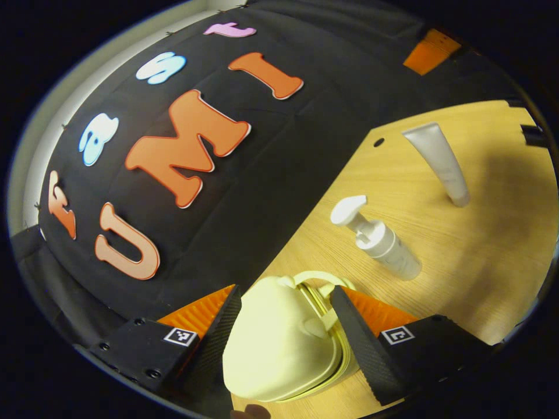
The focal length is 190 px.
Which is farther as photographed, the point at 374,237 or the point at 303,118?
the point at 303,118

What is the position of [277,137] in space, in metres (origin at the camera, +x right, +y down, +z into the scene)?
(-0.008, -0.281, 0.598)

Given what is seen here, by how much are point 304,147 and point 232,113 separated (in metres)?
0.290

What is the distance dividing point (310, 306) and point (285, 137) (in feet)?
1.888

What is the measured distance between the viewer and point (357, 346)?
0.068 metres

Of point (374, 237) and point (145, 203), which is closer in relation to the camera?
point (374, 237)

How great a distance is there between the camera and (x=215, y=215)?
0.662m

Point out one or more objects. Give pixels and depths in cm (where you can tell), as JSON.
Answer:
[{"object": "white tube", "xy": [440, 163]}, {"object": "cream suitcase", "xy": [280, 343]}, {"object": "wooden table", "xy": [496, 250]}, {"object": "white pump bottle", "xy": [385, 247], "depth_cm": 19.9}]

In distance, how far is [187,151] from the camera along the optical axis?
559mm

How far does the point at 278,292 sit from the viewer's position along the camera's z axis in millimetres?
286

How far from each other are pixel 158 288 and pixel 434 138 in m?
1.002

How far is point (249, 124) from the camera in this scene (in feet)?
1.872

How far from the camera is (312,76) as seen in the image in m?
0.489

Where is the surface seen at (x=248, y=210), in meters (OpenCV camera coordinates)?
(-0.116, 0.003, 0.685)

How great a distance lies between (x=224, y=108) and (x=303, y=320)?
27.32 inches

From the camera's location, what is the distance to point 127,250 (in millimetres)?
556

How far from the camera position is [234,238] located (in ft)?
2.302
